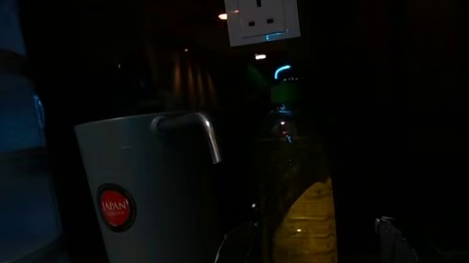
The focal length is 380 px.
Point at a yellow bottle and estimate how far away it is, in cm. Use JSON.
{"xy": [297, 201], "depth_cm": 40.1}
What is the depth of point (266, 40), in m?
0.43
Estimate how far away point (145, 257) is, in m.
0.36
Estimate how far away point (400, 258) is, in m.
0.09
